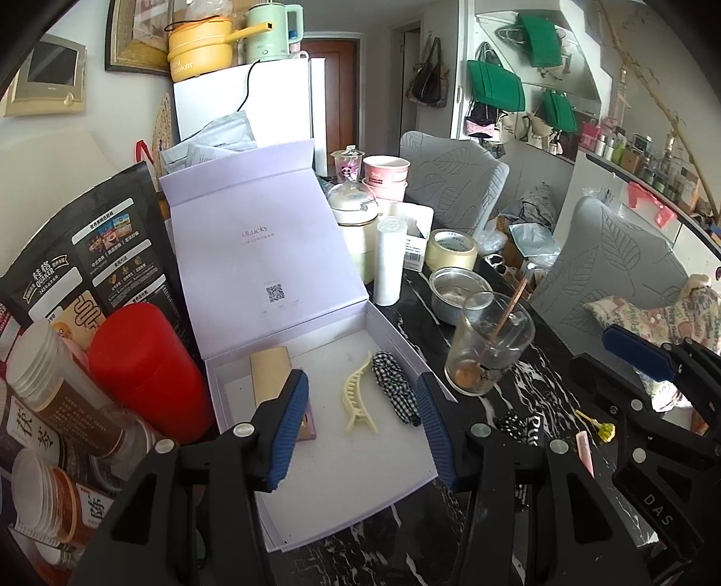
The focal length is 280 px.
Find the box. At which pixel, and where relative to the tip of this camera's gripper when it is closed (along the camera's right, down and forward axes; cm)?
(253, 374), offset (-11.3, 3.9, 14.3)

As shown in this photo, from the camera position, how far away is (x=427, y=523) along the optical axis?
20.7cm

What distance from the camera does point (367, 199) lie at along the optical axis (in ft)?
1.239

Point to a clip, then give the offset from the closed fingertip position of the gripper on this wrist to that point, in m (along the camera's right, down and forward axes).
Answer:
(358, 397), offset (0.000, 0.067, 0.165)

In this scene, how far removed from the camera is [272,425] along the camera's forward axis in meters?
0.083

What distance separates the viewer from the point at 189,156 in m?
0.400

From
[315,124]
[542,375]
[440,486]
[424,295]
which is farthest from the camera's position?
[315,124]

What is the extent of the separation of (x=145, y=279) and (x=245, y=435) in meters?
0.284

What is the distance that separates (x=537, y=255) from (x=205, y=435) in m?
1.802

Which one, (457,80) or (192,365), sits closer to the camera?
(192,365)

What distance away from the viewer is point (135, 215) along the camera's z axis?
0.222 meters

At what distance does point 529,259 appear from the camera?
4.849 feet

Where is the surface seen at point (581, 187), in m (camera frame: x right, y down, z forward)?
(1.319, -0.699, 1.136)

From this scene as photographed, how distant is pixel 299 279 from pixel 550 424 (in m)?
0.382

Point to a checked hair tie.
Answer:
[397, 388]

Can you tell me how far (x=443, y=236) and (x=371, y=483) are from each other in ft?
1.508

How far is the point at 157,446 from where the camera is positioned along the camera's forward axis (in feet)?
0.205

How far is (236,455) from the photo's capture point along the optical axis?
0.065 meters

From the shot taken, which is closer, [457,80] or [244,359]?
[244,359]

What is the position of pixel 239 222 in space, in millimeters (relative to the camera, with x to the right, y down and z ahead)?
(-159, -110, 333)
